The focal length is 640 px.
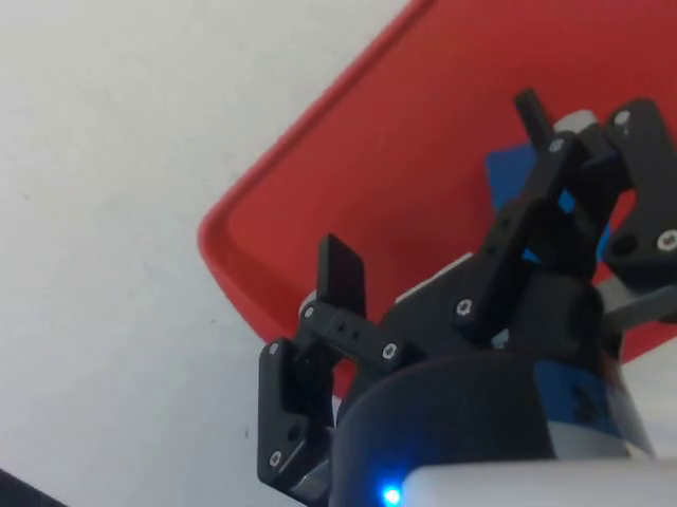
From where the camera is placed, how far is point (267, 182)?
37.4 cm

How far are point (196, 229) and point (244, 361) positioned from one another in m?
0.12

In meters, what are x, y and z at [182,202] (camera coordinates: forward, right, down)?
(0.390, -0.096, -0.038)

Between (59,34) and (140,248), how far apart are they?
137 millimetres

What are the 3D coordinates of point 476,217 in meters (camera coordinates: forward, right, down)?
(0.375, 0.079, -0.028)

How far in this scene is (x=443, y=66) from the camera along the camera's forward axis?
323mm

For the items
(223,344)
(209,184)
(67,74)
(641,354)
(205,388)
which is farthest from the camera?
(205,388)

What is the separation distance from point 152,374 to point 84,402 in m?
0.07

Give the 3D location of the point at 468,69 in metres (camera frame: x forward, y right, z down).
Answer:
(0.322, 0.064, -0.098)

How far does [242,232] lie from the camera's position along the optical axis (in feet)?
1.30

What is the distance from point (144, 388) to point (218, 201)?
199 millimetres

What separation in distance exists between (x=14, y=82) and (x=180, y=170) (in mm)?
97

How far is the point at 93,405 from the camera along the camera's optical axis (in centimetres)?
52.0

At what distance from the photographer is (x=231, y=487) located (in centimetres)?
57.5

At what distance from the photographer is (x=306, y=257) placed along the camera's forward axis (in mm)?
405

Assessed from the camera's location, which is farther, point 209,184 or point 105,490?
point 105,490

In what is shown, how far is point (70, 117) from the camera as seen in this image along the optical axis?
36.1 cm

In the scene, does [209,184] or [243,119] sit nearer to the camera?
[243,119]

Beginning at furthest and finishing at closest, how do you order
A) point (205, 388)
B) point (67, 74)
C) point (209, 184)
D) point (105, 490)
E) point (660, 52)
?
point (105, 490), point (205, 388), point (209, 184), point (67, 74), point (660, 52)

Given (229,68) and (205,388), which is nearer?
(229,68)

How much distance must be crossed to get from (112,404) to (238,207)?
23.1cm

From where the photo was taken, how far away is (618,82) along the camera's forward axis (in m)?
0.32

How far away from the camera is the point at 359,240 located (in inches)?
15.48
